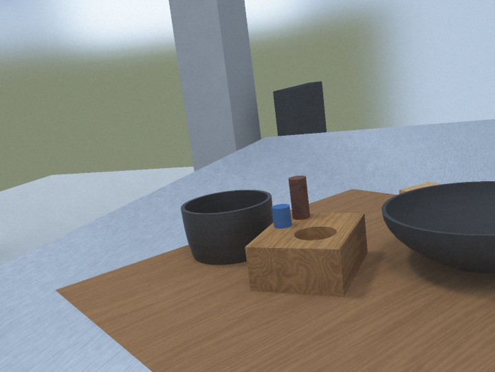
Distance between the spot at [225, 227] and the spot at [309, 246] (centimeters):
12
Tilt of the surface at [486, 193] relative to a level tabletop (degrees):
67
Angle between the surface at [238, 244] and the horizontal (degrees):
83
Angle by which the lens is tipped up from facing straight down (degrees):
78
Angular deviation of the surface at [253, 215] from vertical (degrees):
1
